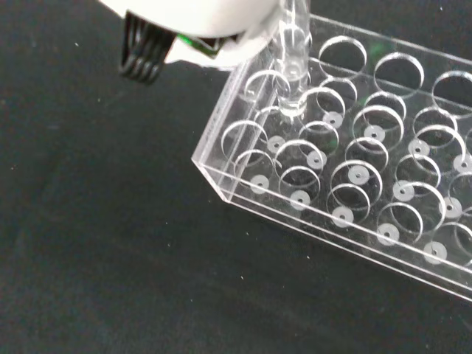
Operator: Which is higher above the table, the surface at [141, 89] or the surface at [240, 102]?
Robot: the surface at [240, 102]
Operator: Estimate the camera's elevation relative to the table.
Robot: about 0.245 m
